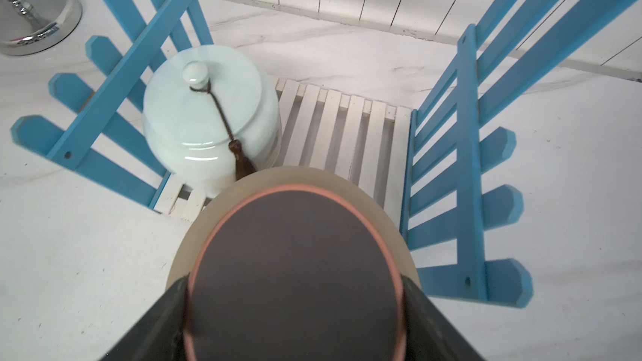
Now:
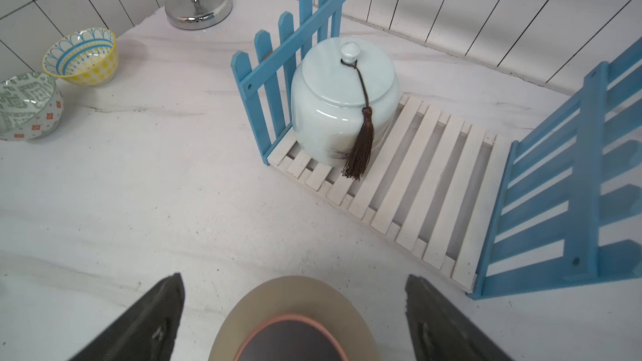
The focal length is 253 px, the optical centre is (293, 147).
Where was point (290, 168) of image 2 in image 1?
[184, 213]
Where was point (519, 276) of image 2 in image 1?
[428, 277]
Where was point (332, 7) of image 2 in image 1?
[180, 3]
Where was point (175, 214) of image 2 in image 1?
[48, 318]
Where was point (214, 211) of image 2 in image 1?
[100, 296]
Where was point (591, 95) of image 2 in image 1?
[463, 64]
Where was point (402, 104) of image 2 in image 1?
[300, 96]
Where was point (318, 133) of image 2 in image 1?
[192, 177]
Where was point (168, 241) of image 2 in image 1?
[44, 359]
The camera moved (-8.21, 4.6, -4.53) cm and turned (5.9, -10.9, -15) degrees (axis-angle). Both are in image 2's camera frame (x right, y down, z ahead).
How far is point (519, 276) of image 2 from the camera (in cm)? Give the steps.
Same point in image 1: (428, 277)
Lens distortion: small, but non-square pixels can throw off triangulation
Depth: about 22.1 cm
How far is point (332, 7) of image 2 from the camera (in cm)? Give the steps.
Same point in image 1: (180, 3)
Lens distortion: small, but non-square pixels can throw off triangulation
Depth: about 33.0 cm
